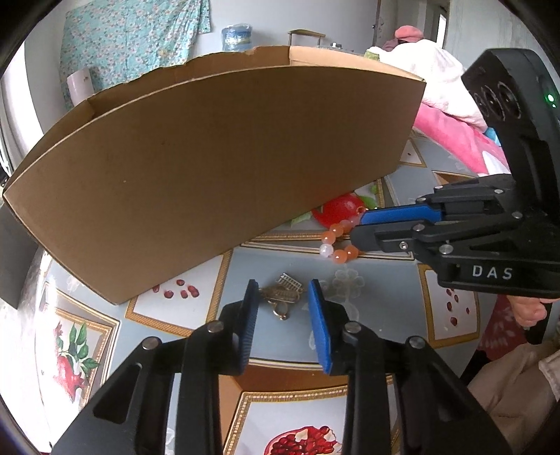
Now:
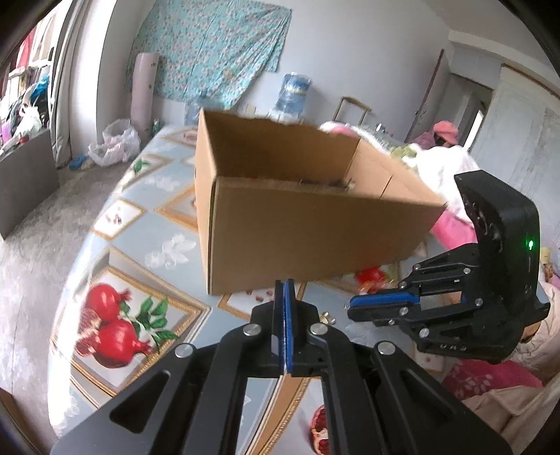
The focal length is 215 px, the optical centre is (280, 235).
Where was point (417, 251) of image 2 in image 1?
[406, 158]
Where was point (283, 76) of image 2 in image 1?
[220, 32]
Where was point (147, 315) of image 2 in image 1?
[74, 345]
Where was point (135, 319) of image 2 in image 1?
[68, 352]
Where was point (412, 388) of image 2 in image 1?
on the gripper
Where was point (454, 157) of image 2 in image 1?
[424, 49]
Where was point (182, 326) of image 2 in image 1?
[100, 350]
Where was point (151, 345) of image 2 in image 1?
[83, 377]
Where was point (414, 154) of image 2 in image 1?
[377, 57]
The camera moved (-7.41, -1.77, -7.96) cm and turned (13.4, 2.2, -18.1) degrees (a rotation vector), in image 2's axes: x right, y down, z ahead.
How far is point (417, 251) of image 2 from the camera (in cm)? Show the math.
Match in image 1: (406, 158)
Lens distortion: too large to triangulate
Estimated depth ≈ 33.2 cm
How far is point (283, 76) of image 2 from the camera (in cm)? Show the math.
Match in image 1: (220, 32)
Lens distortion: too large to triangulate
Estimated depth ≈ 163.4 cm
